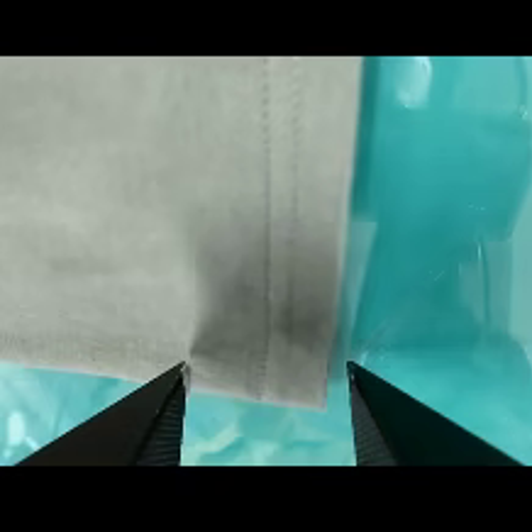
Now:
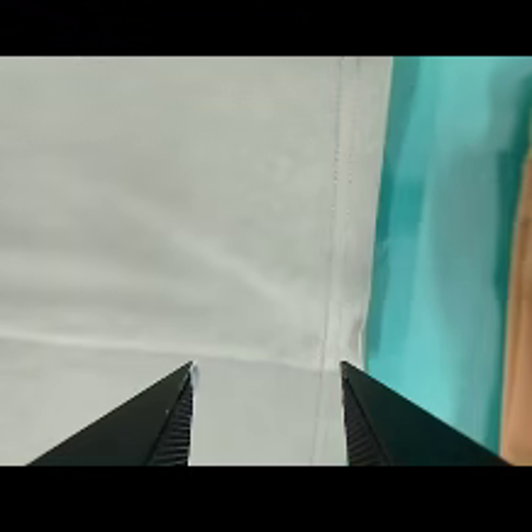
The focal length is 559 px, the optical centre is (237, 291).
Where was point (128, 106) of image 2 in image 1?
out of view
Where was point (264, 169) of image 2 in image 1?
out of view
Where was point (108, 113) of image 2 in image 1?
out of view
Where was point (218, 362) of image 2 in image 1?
out of view
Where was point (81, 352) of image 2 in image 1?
out of view
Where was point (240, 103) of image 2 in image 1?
out of view
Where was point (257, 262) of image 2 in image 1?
out of view
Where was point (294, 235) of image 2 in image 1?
out of view
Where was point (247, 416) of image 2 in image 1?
out of view
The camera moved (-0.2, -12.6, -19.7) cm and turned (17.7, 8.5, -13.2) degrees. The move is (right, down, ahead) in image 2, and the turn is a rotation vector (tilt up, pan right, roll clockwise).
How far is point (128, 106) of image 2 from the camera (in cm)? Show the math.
Same point in image 1: out of view, so can't triangulate
Estimated depth ≈ 24.8 cm
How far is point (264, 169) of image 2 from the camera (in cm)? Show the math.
Same point in image 1: out of view, so can't triangulate
Estimated depth ≈ 25.1 cm
